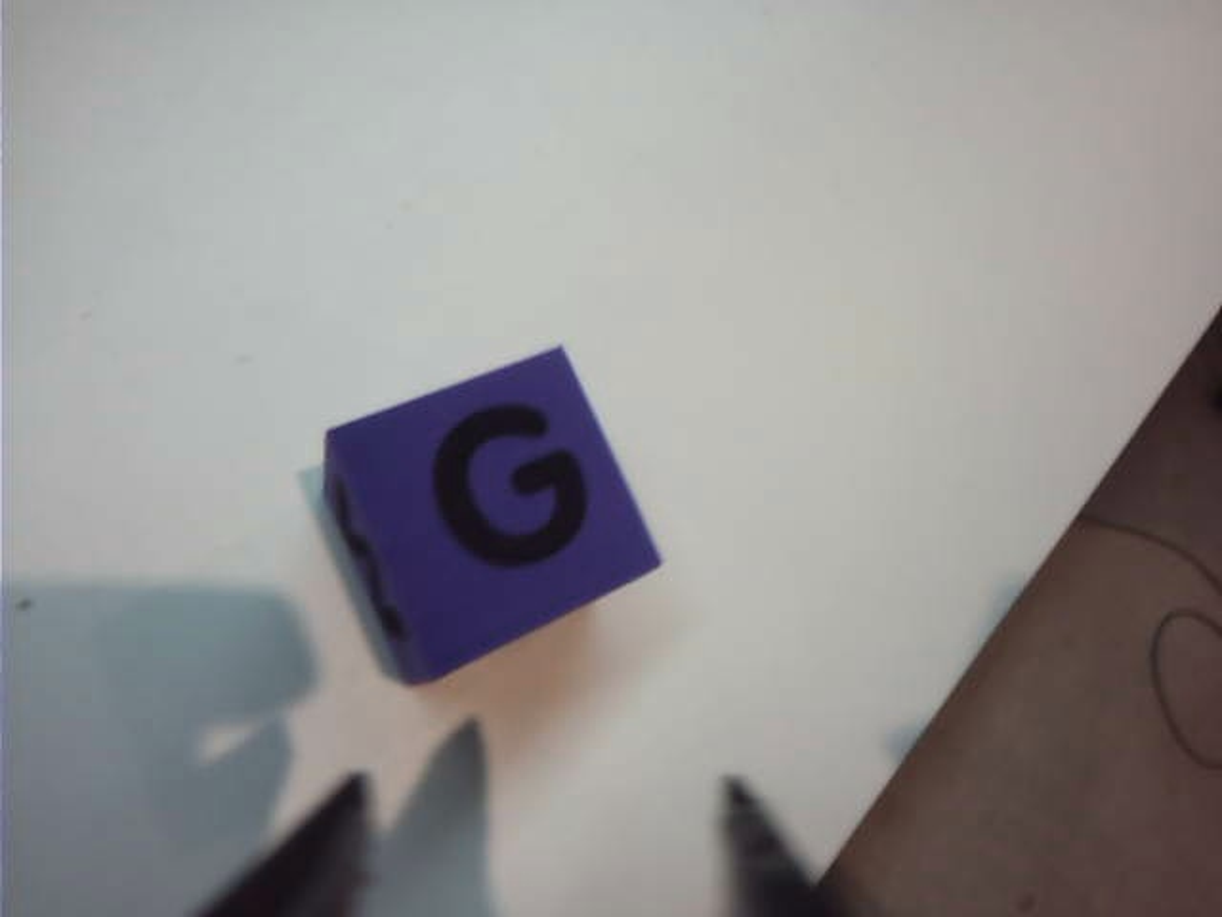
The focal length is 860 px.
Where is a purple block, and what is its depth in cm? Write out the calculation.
Pixel: (482, 501)
Edges: (431, 394), (536, 626)
Apparent size = sqrt((536 - 431)^2 + (626 - 394)^2) = 255 px
Real size ≈ 4.9 cm
Distance = focal length * real size / apparent size = 860 * 4.9 / 255 = 16.5 cm
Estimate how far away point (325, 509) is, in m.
0.205
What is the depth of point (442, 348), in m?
0.225
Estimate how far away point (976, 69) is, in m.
0.317
